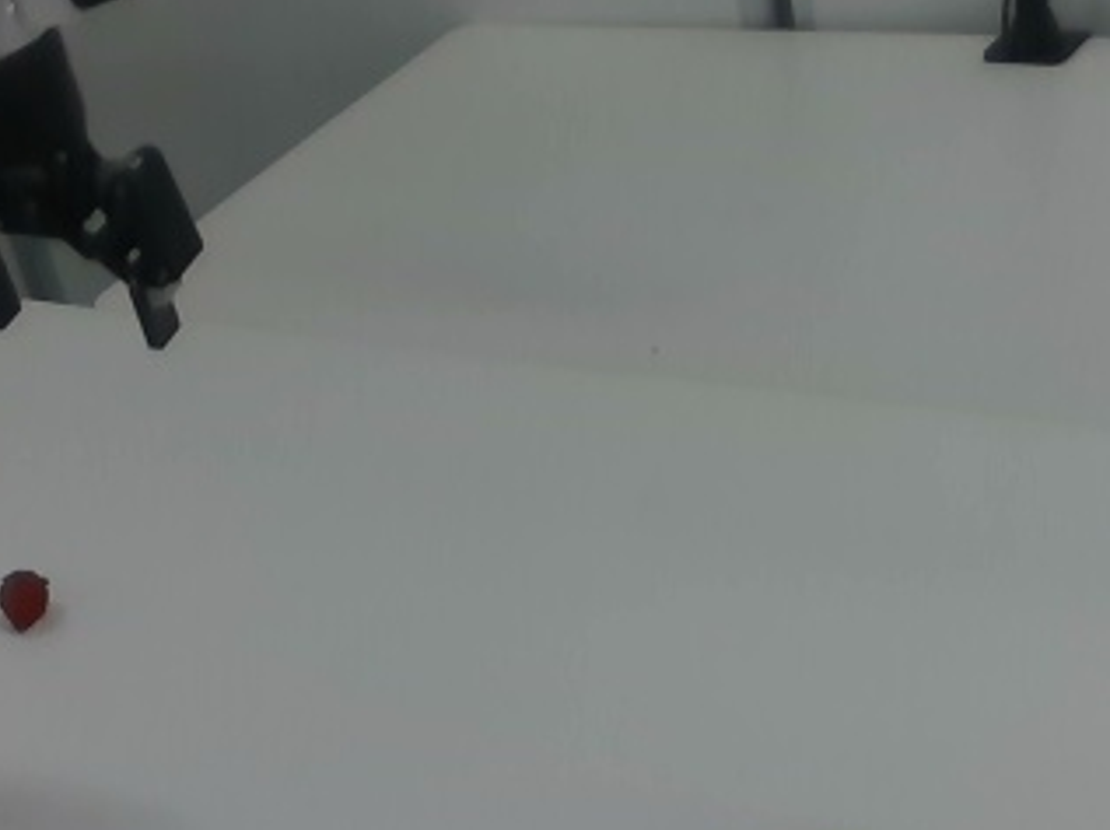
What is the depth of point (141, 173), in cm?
97.1
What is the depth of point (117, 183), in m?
0.96
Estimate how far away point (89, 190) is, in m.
0.98
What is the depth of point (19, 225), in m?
1.01
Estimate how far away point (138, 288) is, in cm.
101.3
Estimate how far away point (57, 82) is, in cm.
95.3
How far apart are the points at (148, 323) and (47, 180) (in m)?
0.09
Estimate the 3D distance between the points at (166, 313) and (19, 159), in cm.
10.9
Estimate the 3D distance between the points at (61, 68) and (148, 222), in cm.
7.8
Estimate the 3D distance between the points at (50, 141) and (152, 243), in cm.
6.4
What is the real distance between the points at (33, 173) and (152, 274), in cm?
7.1
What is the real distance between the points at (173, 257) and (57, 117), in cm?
8.2
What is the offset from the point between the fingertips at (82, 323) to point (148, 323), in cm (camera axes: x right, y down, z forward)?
4.0, 0.3, -3.4
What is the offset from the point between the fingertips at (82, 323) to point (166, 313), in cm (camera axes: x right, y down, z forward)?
4.9, -0.2, -3.4
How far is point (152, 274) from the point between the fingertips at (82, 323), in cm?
7.2
